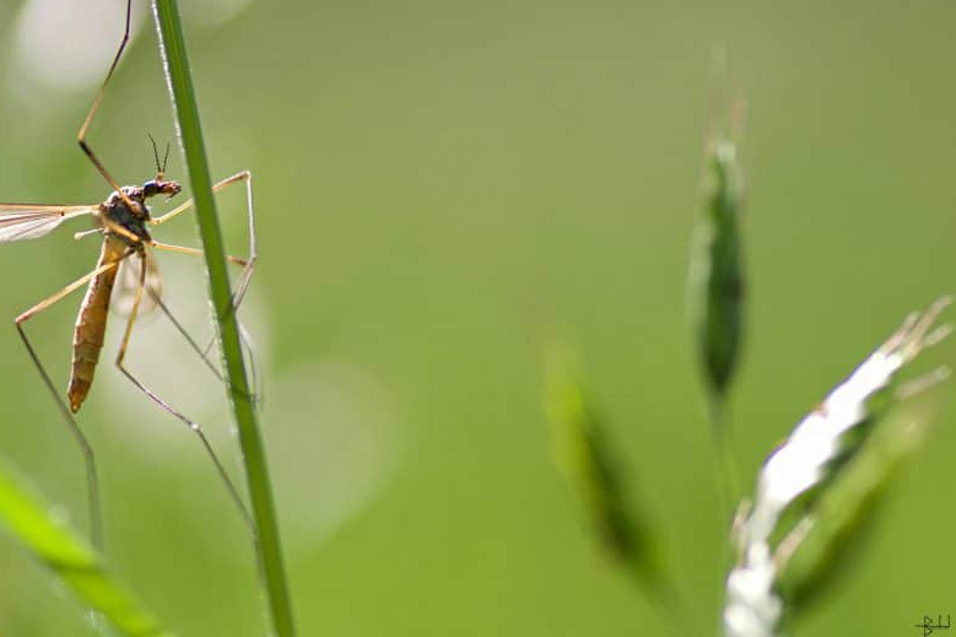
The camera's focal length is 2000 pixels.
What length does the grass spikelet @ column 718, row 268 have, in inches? 0.7
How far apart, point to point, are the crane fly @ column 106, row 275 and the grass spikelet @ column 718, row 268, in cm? 6.7
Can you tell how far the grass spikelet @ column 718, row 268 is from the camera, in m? 0.128
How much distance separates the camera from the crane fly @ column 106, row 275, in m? 0.177
